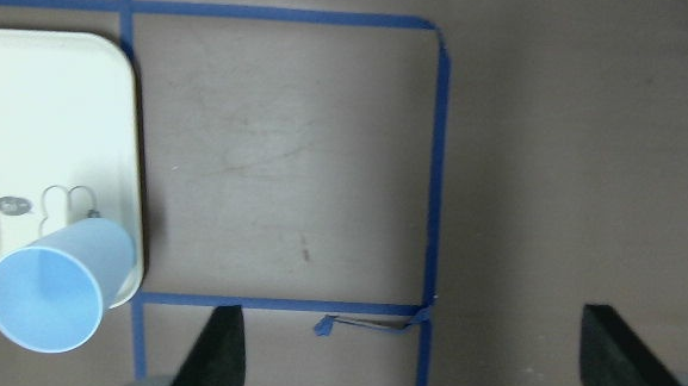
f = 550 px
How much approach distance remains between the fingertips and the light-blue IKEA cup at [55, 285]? about 8.6 in
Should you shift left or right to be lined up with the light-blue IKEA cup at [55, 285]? left
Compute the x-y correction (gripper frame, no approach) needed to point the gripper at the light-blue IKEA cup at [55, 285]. 9.4 in to the left, then 3.4 in down
